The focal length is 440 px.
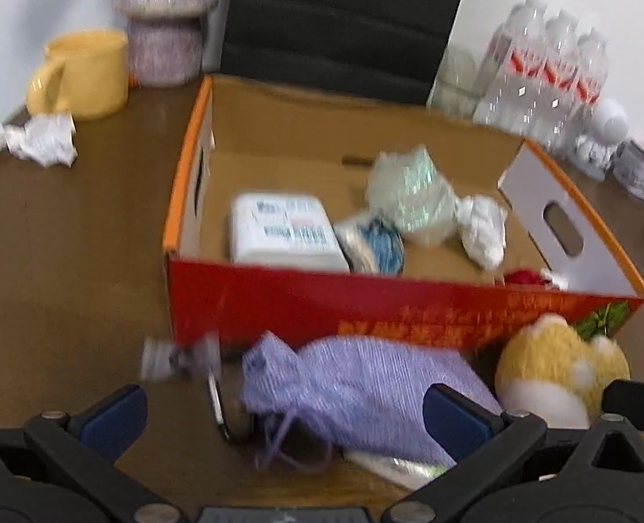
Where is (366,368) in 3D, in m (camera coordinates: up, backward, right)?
(-0.053, -0.211, 0.022)

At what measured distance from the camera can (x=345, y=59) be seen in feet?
1.557

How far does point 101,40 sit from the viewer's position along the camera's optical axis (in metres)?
0.406

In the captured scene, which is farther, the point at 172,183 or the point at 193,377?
the point at 172,183

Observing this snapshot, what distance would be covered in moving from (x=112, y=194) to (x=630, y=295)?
400 mm

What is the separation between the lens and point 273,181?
0.372m

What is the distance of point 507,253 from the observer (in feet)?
1.233

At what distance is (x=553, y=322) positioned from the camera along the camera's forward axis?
0.231 metres

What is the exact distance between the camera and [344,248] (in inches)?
10.66

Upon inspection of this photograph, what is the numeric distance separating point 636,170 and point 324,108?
0.616 m

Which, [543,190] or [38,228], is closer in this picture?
[38,228]

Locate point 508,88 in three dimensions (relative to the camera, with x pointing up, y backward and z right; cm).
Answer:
(25.3, -56.4, 27.7)

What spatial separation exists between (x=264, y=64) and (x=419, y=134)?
20.5cm

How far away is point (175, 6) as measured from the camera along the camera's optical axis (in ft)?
1.351

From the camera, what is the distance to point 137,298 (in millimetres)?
251

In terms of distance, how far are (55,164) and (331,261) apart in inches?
10.70

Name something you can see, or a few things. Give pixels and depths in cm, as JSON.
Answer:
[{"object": "carabiner", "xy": [224, 409], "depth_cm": 21.0}, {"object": "purple knitted pouch", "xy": [359, 385], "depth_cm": 19.5}, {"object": "yellow mug", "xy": [84, 71], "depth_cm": 36.5}, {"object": "white packet", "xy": [282, 234], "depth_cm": 25.3}, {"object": "small bottle", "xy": [177, 356], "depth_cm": 22.3}]

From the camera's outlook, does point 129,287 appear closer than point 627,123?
Yes
